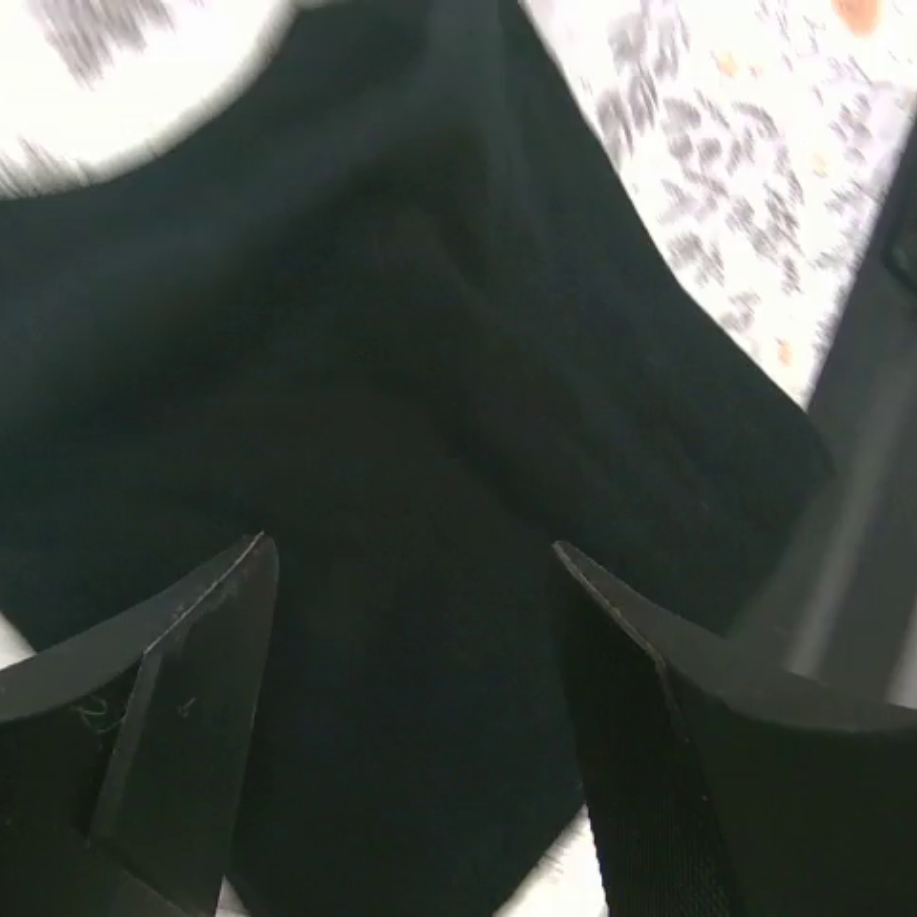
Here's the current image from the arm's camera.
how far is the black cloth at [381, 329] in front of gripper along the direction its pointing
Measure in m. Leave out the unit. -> 0.088
